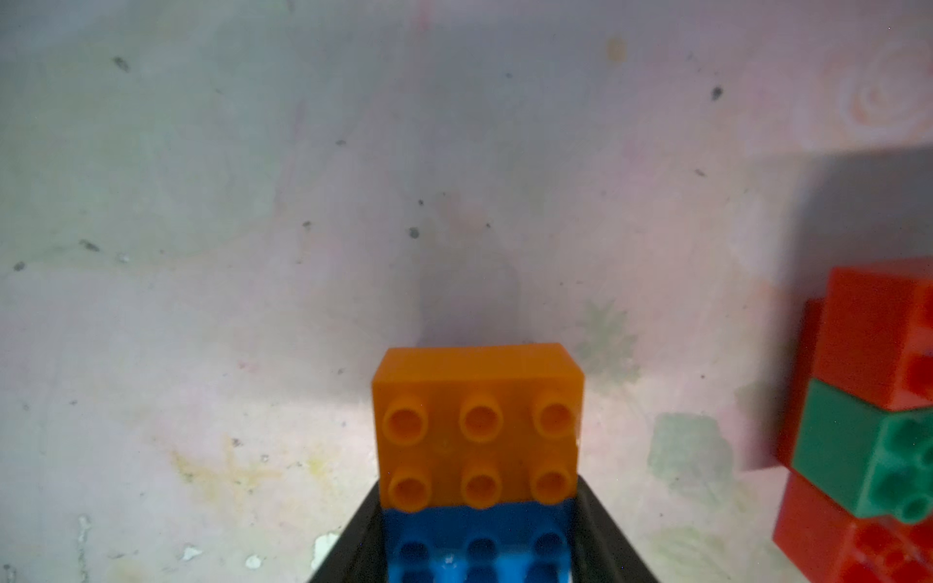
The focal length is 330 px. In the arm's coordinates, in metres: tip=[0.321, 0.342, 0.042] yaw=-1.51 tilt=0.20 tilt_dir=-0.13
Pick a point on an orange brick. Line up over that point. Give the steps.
Orange brick: at (477, 411)
Going straight down, the gripper lands at: (473, 489)
Error right in the picture: about 0.001 m
Error up in the picture: about 0.034 m
Picture right, in the arm's axes = (cos(yaw), sin(yaw)) = (cos(-1.51), sin(-1.51)) = (0.061, -0.998)
Picture up, in the arm's axes = (-sin(yaw), cos(yaw)) = (0.998, 0.061)
Move = error right * picture right + error up * picture up = 0.001 * (0.061, -0.998) + 0.034 * (0.998, 0.061) = (0.034, 0.001) m
Target = tip + move = (0.321, 0.342) + (0.034, 0.001) = (0.355, 0.343) m
Distance to move = sqrt(0.034^2 + 0.001^2) = 0.034 m
Lined up to begin with (within 0.02 m)? 0.034 >= 0.02, so no
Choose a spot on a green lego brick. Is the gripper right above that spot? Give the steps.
Green lego brick: at (840, 446)
Going straight down, the gripper lands at: (473, 489)
Error right in the picture: about 0.105 m
Error up in the picture: about 0.013 m
Picture right, in the arm's axes = (cos(yaw), sin(yaw)) = (cos(-1.51), sin(-1.51)) = (0.061, -0.998)
Picture up, in the arm's axes = (-sin(yaw), cos(yaw)) = (0.998, 0.061)
Move = error right * picture right + error up * picture up = 0.105 * (0.061, -0.998) + 0.013 * (0.998, 0.061) = (0.019, -0.104) m
Target = tip + move = (0.321, 0.342) + (0.019, -0.104) = (0.340, 0.238) m
Distance to move = sqrt(0.019^2 + (-0.104)^2) = 0.106 m
Lined up (within 0.02 m)? 0.106 >= 0.02, so no
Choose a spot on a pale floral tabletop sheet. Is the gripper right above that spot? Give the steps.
Pale floral tabletop sheet: at (299, 185)
Going straight down, the gripper lands at: (473, 489)
Error right in the picture: about -0.049 m
Error up in the picture: about 0.079 m
Picture right, in the arm's axes = (cos(yaw), sin(yaw)) = (cos(-1.51), sin(-1.51)) = (0.061, -0.998)
Picture up, in the arm's axes = (-sin(yaw), cos(yaw)) = (0.998, 0.061)
Move = error right * picture right + error up * picture up = -0.049 * (0.061, -0.998) + 0.079 * (0.998, 0.061) = (0.076, 0.054) m
Target = tip + move = (0.321, 0.342) + (0.076, 0.054) = (0.397, 0.396) m
Distance to move = sqrt(0.076^2 + 0.054^2) = 0.093 m
Lined up (within 0.02 m)? 0.093 >= 0.02, so no
